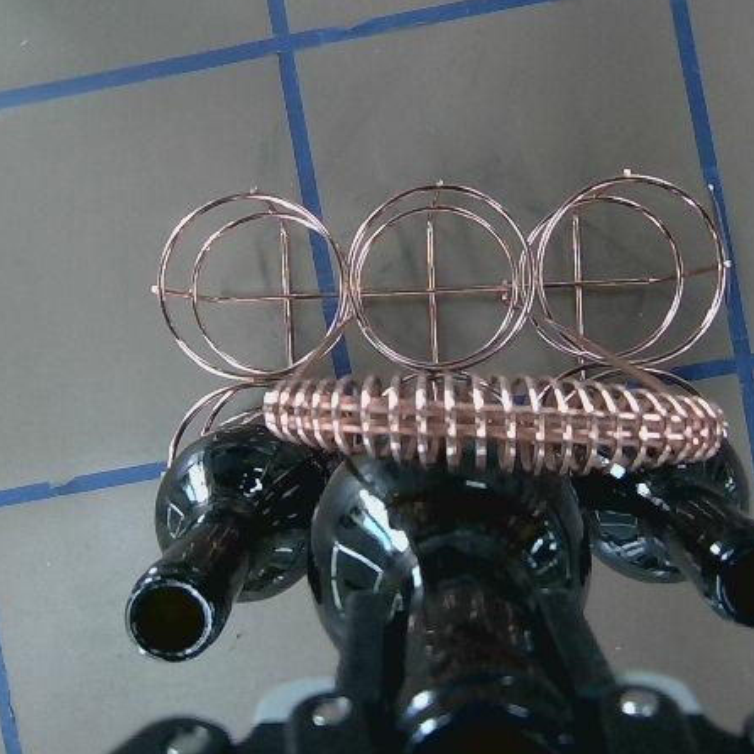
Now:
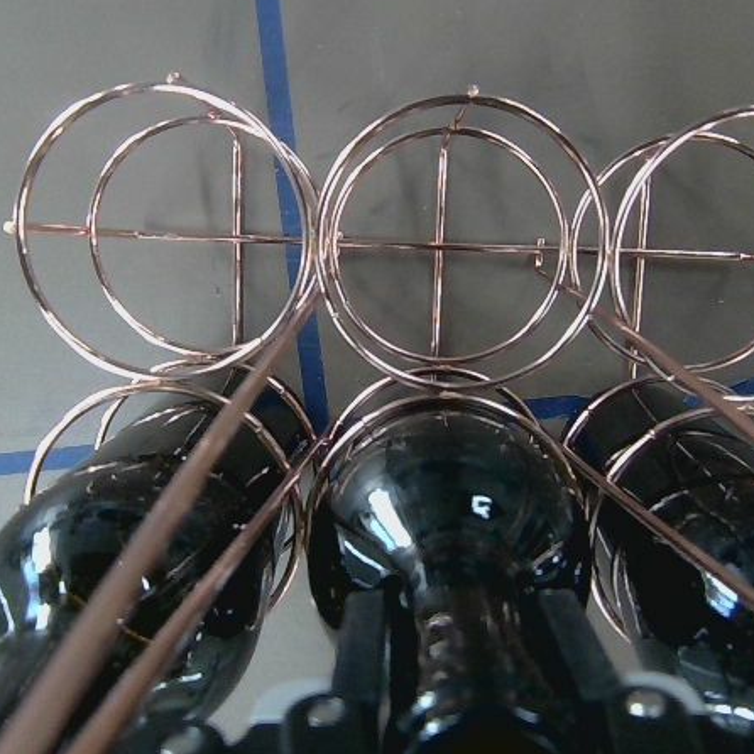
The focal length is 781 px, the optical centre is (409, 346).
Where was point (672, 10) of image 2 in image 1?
[580, 115]
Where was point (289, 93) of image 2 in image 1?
[318, 193]
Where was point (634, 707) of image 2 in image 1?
on the gripper
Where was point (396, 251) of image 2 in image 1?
[401, 297]
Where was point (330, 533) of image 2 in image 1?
moved
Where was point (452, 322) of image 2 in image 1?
[445, 343]
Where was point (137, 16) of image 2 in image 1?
[209, 149]
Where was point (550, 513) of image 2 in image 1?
moved
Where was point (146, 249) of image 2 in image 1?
[222, 310]
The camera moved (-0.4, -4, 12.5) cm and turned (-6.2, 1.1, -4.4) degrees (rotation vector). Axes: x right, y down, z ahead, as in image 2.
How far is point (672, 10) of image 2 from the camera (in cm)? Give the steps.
Match in image 1: (580, 115)
Lens distortion: small
Corrected for the turn = (580, 115) rotated by (6.2, -1.1, 4.4) degrees = (592, 35)
Parallax in x = 592 − 672 = -80 px
Pixels from centre = 592 − 409 = 183 px
Depth = (focal length × move right − pixels from centre × move ahead) ÷ parallax = (781 × (-0.4) − 183 × 12.5) ÷ (-80) = (-312.4 − 2287.5) ÷ (-80) = -2599.9 ÷ (-80) = 32.5 cm
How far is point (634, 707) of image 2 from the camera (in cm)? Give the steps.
Match in image 1: it moves with the camera, so can't triangulate
Estimated depth ≈ 11.3 cm
